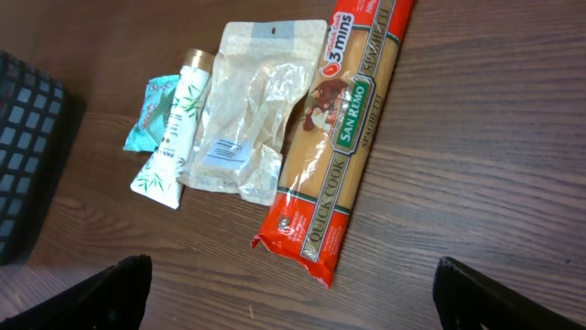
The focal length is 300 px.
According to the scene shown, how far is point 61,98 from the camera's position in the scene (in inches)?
20.88

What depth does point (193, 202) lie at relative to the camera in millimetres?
390

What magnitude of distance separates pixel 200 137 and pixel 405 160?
0.849ft

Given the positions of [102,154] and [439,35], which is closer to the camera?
[439,35]

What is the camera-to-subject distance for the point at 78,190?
0.516m

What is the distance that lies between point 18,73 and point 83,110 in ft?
0.388

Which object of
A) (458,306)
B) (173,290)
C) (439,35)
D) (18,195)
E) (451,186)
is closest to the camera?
(458,306)

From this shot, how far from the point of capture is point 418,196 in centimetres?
27.0

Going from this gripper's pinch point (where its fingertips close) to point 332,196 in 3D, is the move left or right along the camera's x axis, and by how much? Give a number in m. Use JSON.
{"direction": "right", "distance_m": 0.039}

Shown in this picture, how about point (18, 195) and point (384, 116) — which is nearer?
point (384, 116)

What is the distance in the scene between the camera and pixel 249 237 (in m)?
0.337

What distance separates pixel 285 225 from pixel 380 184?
100 mm

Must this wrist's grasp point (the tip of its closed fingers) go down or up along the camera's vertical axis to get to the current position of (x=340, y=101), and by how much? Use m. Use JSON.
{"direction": "up", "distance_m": 0.095}

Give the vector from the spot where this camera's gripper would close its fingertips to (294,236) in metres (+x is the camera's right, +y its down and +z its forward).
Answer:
(0.004, 0.033, 0.179)

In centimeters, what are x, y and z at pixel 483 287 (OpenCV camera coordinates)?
(4.7, 3.0, 7.1)

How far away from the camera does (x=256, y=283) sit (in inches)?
12.52

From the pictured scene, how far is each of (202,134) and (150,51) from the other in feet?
0.821

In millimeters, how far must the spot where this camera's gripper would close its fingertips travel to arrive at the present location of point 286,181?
199

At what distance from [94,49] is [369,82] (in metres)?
0.628

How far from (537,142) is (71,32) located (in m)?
0.918

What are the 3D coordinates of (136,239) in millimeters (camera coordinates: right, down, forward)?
(-218, 108, 419)

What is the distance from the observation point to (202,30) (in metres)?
0.482

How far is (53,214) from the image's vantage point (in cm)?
53.2

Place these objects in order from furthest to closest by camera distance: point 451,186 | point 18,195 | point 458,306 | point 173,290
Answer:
point 18,195 > point 173,290 > point 451,186 > point 458,306

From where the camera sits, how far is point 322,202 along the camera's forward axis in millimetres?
275

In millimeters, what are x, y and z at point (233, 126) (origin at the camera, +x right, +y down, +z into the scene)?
(-67, -45, 353)
